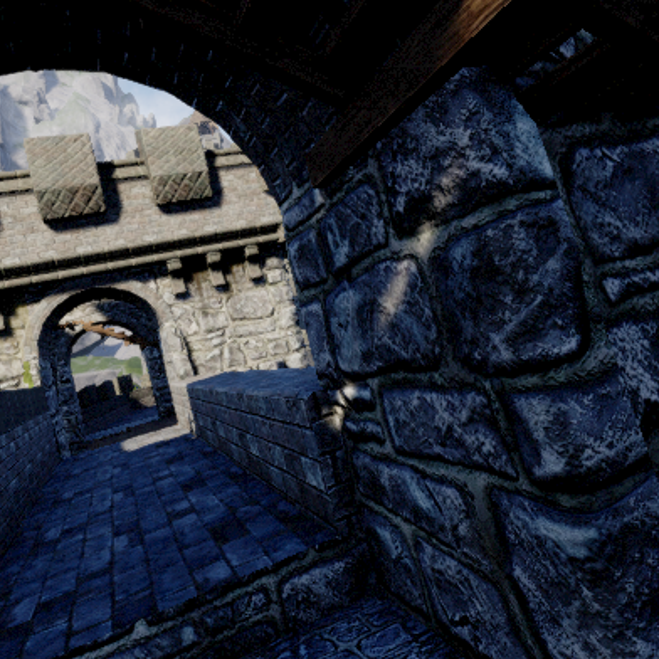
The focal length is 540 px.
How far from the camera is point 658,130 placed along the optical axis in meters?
2.67

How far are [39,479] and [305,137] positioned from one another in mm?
8154

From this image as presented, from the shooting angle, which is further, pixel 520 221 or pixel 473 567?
pixel 473 567

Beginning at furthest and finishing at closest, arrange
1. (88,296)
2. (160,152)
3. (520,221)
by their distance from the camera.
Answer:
(88,296) → (160,152) → (520,221)

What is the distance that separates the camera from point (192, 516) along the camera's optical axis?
5.35 metres

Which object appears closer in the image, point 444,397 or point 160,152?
point 444,397

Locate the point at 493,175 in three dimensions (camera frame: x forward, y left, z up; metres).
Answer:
(2.04, -0.63, 0.60)

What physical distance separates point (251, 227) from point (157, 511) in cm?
911

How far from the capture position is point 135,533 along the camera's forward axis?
209 inches

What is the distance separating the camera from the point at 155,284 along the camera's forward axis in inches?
520

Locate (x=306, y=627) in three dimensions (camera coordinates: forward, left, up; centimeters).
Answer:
(375, 16, -199)

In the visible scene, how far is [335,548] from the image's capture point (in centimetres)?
391

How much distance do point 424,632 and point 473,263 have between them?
2427 millimetres

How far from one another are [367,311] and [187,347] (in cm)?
1094

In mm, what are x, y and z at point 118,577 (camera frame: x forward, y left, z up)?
(4256, 1631, -1894)

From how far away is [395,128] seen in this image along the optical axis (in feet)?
7.92

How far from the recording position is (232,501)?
555 cm

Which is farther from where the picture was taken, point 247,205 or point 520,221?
point 247,205

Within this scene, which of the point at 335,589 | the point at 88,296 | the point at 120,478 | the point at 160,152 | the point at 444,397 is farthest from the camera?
the point at 88,296

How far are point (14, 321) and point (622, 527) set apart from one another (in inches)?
507

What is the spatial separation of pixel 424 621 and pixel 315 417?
143cm

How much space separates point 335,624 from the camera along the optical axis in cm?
371

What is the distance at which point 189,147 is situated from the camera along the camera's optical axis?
42.0 feet
